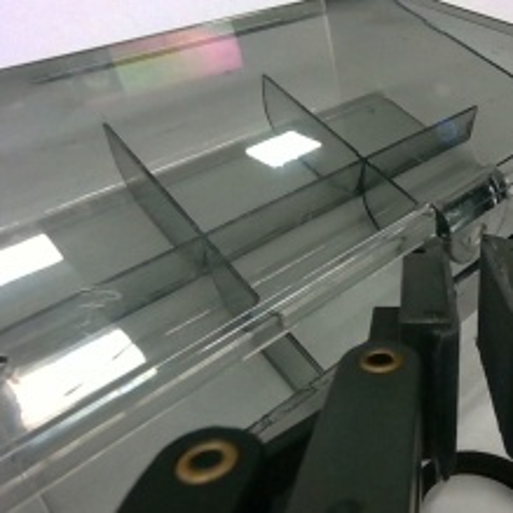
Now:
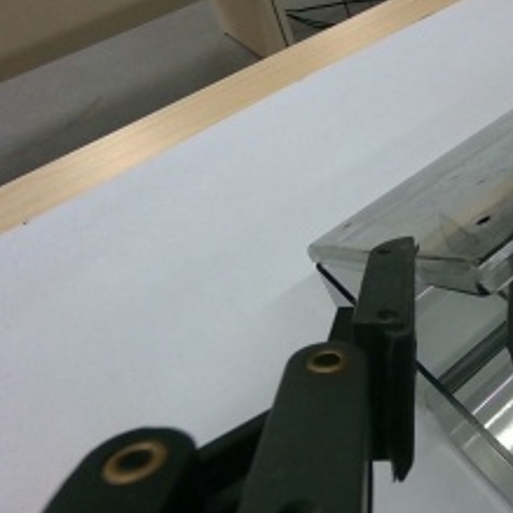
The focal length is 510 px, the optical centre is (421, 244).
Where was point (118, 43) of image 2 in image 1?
out of view
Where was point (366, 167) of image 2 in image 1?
hidden
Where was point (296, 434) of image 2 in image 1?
on the gripper
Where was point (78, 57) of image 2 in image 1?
out of view
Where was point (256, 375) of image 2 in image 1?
out of view
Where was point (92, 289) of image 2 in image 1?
out of view
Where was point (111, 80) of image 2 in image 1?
out of view
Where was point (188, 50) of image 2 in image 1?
out of view
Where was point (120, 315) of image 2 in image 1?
out of view
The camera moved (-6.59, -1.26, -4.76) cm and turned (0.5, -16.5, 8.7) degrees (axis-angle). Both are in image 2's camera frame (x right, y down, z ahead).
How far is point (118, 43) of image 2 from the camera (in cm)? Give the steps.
Same point in image 1: out of view, so can't triangulate
Estimated depth ≈ 226.6 cm
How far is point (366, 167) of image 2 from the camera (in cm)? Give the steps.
Same point in image 1: hidden, so can't triangulate
Estimated depth ≈ 30.2 cm
